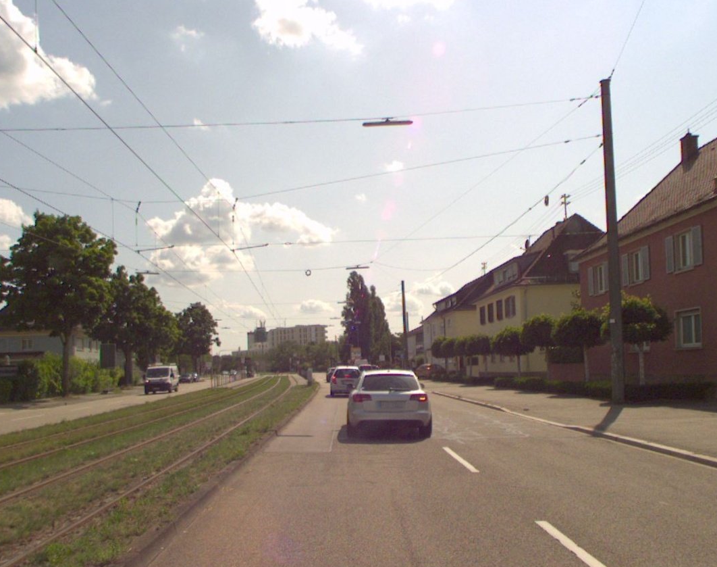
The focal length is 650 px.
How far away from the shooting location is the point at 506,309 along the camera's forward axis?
159ft

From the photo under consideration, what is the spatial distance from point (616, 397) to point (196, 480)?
1829cm

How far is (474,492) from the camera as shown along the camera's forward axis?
7.64m

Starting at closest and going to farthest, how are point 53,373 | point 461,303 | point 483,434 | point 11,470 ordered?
1. point 11,470
2. point 483,434
3. point 53,373
4. point 461,303

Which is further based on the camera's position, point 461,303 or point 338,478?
point 461,303

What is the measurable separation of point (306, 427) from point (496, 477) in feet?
26.9

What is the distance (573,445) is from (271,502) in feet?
22.6

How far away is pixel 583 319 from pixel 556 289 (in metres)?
18.3

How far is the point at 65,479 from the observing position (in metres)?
9.09

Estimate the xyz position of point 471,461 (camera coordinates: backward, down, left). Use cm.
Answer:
(-1016, 279, -177)

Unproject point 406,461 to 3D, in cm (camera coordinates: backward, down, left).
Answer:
(-1012, 279, -75)

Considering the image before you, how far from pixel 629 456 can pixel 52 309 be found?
4354cm

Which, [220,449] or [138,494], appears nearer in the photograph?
[138,494]

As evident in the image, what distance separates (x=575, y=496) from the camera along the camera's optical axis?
7.37m

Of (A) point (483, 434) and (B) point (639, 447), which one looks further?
(A) point (483, 434)

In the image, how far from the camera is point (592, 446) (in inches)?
472

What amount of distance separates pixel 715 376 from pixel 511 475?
57.1 feet

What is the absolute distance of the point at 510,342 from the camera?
1462 inches

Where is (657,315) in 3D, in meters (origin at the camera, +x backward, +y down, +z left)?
(-23.02, 1.16, -10.29)

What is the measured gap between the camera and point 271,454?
1116cm

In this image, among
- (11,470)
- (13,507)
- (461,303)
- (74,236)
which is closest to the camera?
(13,507)

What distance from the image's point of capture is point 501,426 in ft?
53.1

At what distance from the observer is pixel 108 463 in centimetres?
1064
